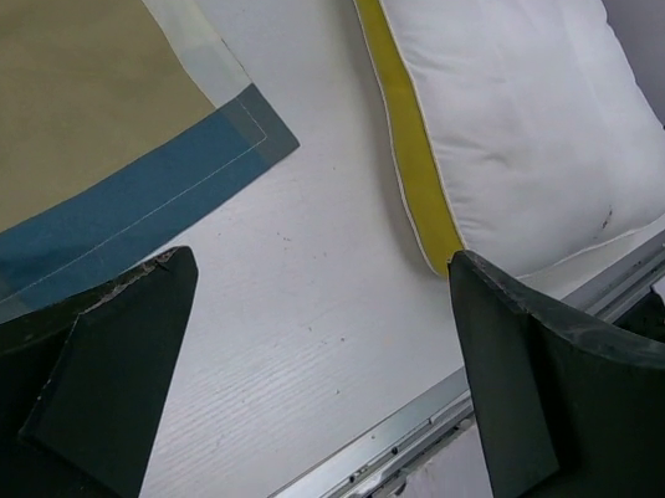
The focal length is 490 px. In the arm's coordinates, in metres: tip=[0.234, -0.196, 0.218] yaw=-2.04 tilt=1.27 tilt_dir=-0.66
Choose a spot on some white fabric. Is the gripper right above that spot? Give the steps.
White fabric: pixel (552, 150)
Going straight down, the gripper lands at: (171, 317)
Error right in the picture ~ 0.275 m
Error up in the picture ~ 0.144 m
Picture right, in the arm's axes = (cos(yaw), sin(yaw)) = (cos(-2.04), sin(-2.04)) = (-0.452, -0.892)
Picture up, in the arm's axes = (-sin(yaw), cos(yaw)) = (0.892, -0.452)
Move = error right * picture right + error up * picture up = 0.275 * (-0.452, -0.892) + 0.144 * (0.892, -0.452) = (0.004, -0.310) m
New position = tip + move = (0.234, -0.196) + (0.004, -0.310) = (0.238, -0.506) m
Length of the move = sqrt(0.004**2 + (-0.310)**2) = 0.310 m
Lined up (within 0.02 m)? 0.310 >= 0.02, so no
